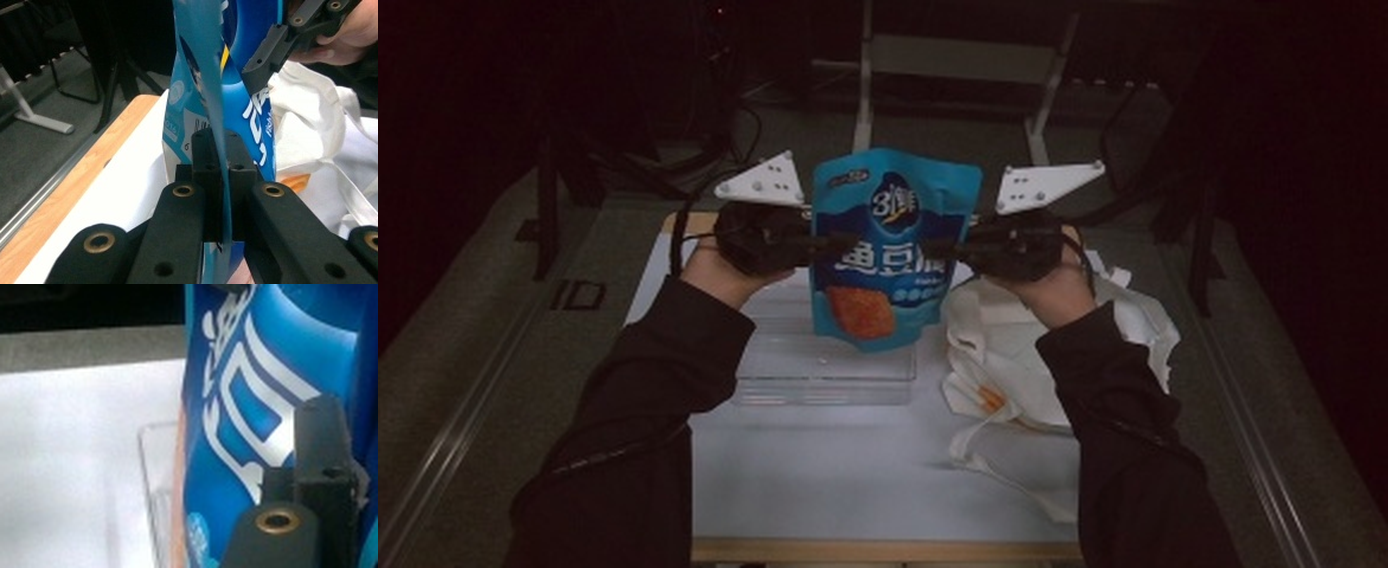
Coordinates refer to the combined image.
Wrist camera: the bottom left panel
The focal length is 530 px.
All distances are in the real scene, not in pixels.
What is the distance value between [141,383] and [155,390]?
20 mm

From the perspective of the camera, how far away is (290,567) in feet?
0.202

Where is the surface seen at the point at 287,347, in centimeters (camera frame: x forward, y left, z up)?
(11.2, -2.2, 1.7)

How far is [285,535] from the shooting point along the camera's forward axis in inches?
2.65

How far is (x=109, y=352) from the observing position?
1653 millimetres

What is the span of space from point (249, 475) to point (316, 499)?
60 millimetres

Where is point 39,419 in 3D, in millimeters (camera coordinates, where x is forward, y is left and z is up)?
(543, 140, 6)

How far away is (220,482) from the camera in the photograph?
0.505 feet

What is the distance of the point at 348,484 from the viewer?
2.85 inches

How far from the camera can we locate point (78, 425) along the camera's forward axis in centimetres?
53.7

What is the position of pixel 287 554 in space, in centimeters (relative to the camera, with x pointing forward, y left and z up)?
(6.4, -1.2, -1.6)

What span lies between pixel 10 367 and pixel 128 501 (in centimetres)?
129.4

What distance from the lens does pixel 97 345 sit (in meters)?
1.685

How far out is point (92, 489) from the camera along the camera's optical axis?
0.476 m

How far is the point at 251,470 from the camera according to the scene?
0.133 meters
